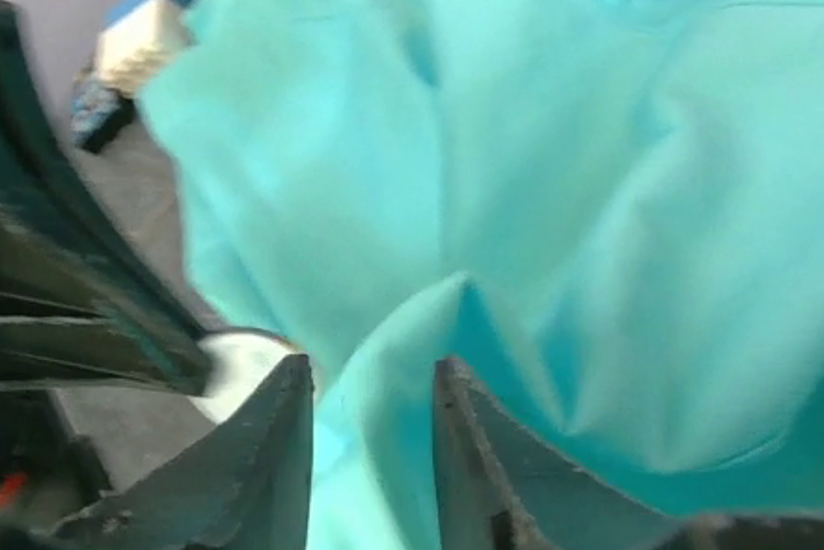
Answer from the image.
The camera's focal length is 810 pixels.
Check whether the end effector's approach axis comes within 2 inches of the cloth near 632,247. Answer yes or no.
no
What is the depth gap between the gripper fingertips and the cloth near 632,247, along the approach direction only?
about 85 millimeters
